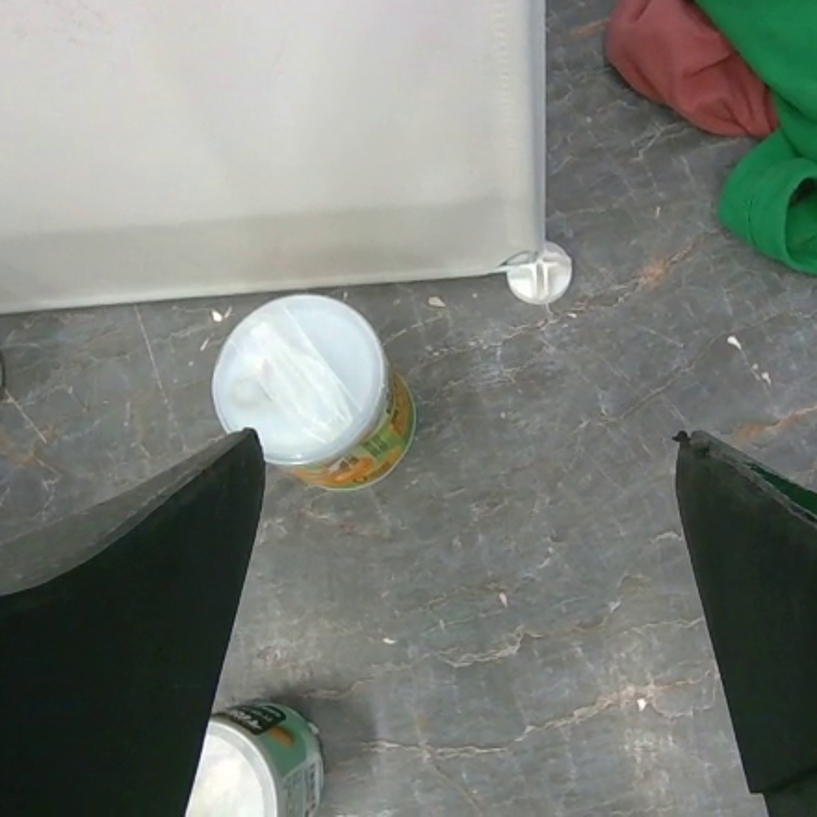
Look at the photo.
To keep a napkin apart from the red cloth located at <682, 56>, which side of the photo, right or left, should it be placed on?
left
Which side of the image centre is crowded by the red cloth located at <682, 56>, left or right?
right
